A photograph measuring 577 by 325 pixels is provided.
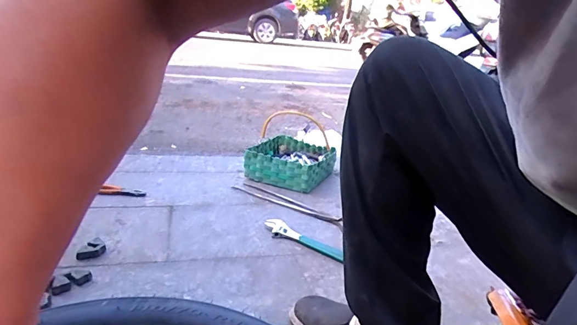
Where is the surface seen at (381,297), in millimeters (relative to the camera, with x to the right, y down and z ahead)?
(132, 191, 538)

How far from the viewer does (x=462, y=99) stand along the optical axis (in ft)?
1.54

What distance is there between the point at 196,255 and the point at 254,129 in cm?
195.2

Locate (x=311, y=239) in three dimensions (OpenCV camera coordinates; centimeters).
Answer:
(6.1, 20.7, 102.4)

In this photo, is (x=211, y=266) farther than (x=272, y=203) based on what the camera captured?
No

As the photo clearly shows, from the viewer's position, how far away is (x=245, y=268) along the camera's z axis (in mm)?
864

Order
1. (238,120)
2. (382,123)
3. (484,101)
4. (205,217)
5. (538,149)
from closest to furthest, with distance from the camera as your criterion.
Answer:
(538,149), (484,101), (382,123), (205,217), (238,120)

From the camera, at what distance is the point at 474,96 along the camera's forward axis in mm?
462

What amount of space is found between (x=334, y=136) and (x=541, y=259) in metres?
2.41

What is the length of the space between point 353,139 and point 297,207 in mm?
681

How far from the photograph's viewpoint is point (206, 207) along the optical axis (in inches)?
46.52

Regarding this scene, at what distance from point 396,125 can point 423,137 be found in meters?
0.04

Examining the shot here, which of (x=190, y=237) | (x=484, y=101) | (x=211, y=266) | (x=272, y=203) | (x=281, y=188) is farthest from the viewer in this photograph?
(x=281, y=188)

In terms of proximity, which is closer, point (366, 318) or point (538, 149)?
point (538, 149)

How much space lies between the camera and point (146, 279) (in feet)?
2.59

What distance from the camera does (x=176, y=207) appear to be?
115.8 centimetres

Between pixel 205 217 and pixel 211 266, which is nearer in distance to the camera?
pixel 211 266

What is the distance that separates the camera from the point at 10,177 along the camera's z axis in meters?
0.17

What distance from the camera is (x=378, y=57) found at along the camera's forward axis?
0.53m

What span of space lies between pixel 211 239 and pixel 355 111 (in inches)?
23.25

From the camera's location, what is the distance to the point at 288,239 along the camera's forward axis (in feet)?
3.29

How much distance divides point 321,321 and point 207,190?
0.77 meters

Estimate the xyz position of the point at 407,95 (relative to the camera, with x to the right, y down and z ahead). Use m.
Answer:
(0.157, -0.088, 0.501)
